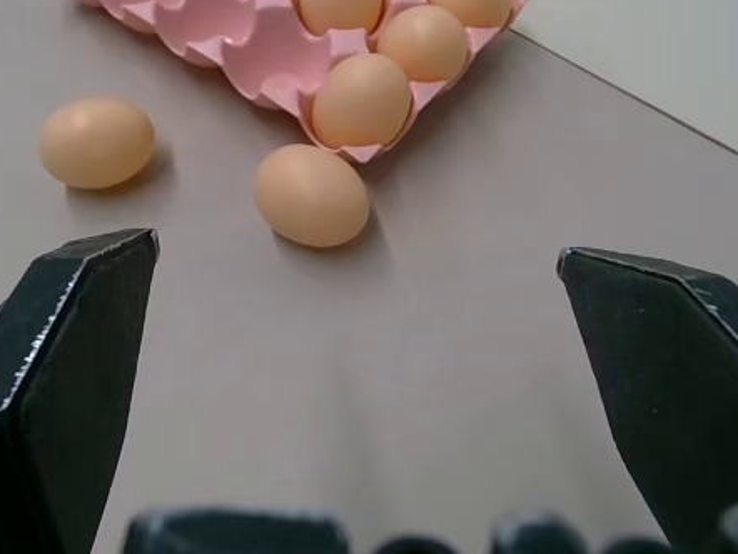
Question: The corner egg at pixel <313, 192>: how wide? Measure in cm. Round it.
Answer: 5

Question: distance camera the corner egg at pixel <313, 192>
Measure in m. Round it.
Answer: 0.25

